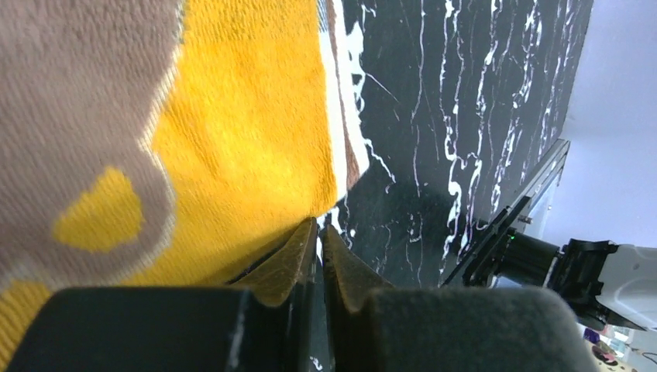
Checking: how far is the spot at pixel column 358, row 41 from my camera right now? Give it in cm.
14.8 centimeters, roughly.
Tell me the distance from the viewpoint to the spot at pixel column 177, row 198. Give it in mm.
Estimated at 95 millimeters.
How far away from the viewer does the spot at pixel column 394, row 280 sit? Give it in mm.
The depth is 247 millimeters.
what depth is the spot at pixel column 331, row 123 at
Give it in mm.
About 131 millimeters.
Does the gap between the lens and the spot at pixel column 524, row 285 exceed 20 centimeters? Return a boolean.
True
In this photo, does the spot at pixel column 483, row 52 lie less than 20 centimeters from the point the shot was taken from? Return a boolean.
False
